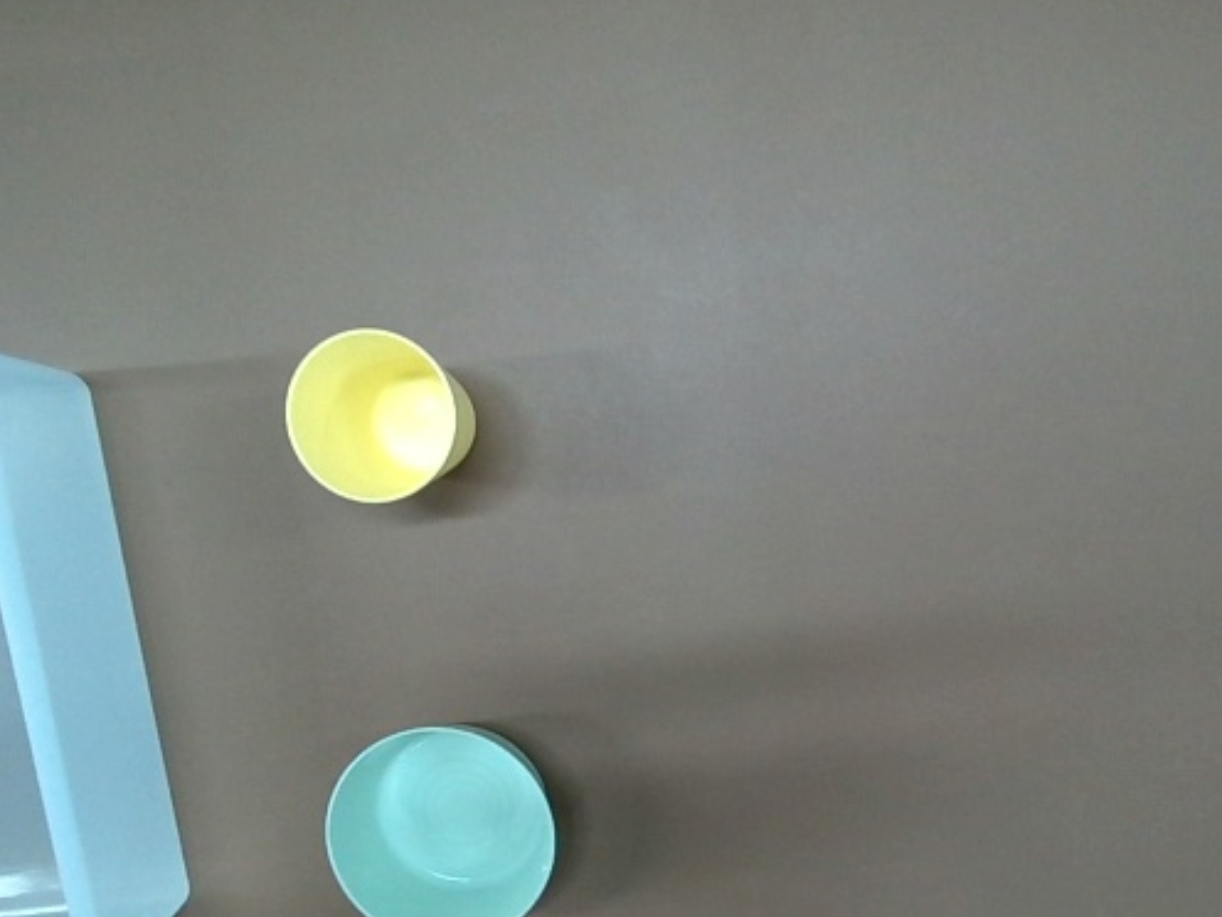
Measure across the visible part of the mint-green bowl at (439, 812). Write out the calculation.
Real span ≈ 11.9 cm
Edges: (326, 835), (553, 835)
Apparent span = 553 − 326 = 227 px
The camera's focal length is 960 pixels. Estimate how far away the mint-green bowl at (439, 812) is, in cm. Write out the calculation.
Distance = focal length × real span ÷ apparent span = 960 × 11.9 ÷ 227 = 50.3 cm
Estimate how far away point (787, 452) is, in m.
0.504
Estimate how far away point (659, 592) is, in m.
0.516
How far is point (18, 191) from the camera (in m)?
0.491
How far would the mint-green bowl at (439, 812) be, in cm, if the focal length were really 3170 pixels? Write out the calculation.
Distance = focal length × real span ÷ apparent span = 3170 × 11.9 ÷ 227 = 166.2 cm
